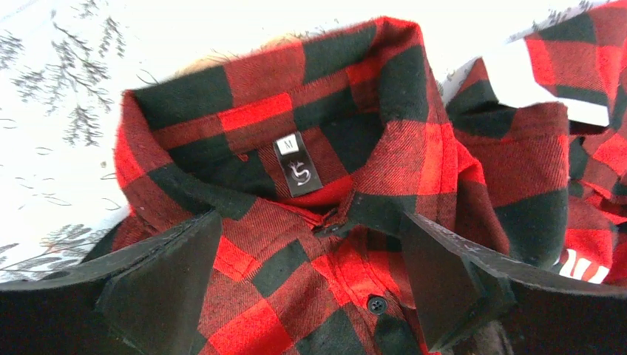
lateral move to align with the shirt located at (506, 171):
right 11.1 cm
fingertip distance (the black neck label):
2.9 cm
